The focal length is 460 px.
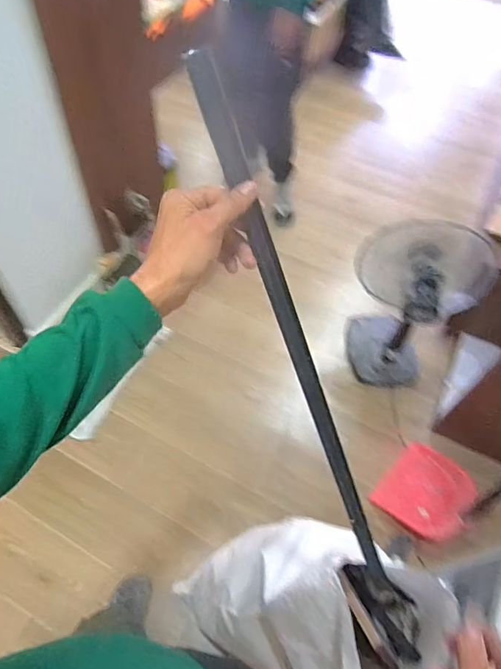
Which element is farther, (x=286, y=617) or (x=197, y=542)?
(x=197, y=542)

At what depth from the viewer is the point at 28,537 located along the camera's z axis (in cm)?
136.8

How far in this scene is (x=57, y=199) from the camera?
4.715 feet

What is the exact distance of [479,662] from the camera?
1.243 feet

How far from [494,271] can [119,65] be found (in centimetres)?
137.9

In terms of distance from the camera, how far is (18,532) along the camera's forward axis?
4.456 feet

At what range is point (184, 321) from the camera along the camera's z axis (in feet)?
5.568

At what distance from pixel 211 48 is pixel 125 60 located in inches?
20.20

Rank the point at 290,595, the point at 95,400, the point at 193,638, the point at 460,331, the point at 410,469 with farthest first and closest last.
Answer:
the point at 460,331 > the point at 410,469 > the point at 193,638 > the point at 290,595 > the point at 95,400

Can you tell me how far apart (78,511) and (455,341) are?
1495mm

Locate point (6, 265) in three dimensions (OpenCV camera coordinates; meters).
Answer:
(-0.753, -0.214, 1.394)

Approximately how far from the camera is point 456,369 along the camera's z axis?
68.40 inches

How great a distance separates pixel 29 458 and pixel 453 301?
1558 mm

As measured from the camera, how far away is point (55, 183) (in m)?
1.418

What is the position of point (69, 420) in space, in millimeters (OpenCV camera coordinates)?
(-149, 71, 372)

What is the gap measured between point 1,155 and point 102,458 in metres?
0.977

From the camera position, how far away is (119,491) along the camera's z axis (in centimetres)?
149.1

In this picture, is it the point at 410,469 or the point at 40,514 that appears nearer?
the point at 40,514

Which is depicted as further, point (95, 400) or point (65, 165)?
point (65, 165)

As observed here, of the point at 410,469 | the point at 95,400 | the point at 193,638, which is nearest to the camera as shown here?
the point at 95,400

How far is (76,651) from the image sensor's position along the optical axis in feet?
1.378

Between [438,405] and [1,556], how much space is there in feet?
4.946

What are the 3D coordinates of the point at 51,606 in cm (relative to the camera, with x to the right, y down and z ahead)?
(-58.6, 80.2, 133.3)
